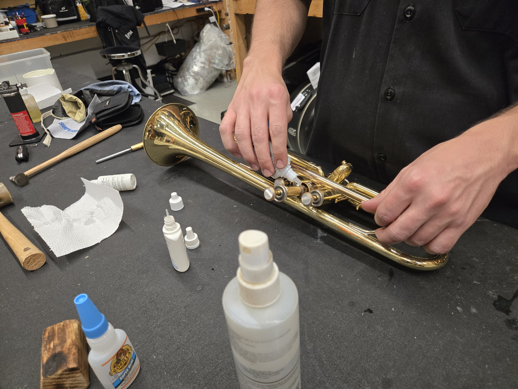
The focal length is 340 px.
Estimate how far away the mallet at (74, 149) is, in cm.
75.0
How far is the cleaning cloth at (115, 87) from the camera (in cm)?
104.3
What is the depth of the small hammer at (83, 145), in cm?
75.0
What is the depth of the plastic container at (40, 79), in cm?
116.3
